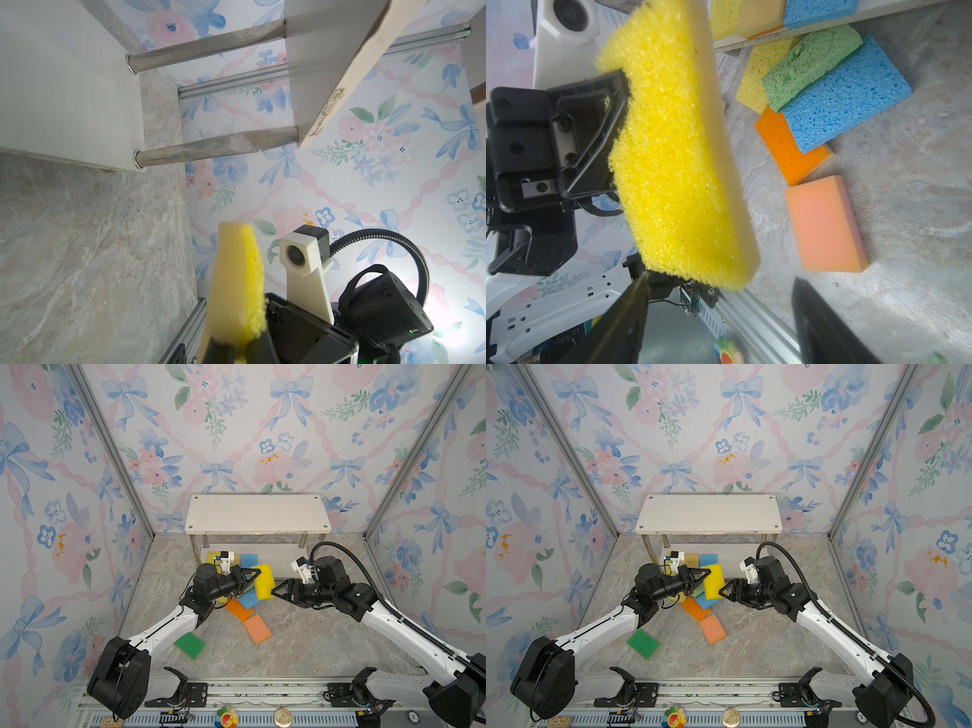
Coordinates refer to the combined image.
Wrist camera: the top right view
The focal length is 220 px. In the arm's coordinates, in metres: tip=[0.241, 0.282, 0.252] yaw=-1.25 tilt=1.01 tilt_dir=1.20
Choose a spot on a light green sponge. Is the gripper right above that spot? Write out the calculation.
Light green sponge: at (811, 64)
Where the gripper would land: (716, 292)
Offset right in the picture ≈ -0.049 m, ignoring height (the point only appears right of the landing spot because of the viewpoint)
Offset up in the picture ≈ 0.180 m
Picture right, in the arm's axes = (cos(yaw), sin(yaw)) = (cos(-1.25), sin(-1.25)) = (0.315, -0.949)
Picture up, in the arm's axes = (-sin(yaw), cos(yaw)) = (0.949, 0.315)
Move = offset right * picture right + offset up * picture up = -0.049 * (0.315, -0.949) + 0.180 * (0.949, 0.315) = (0.155, 0.103) m
New position = tip + move = (0.241, 0.282) + (0.155, 0.103) = (0.396, 0.385) m
Length of the move = sqrt(0.155^2 + 0.103^2) = 0.186 m
Lined up (within 0.02 m)? 0.186 >= 0.02, so no
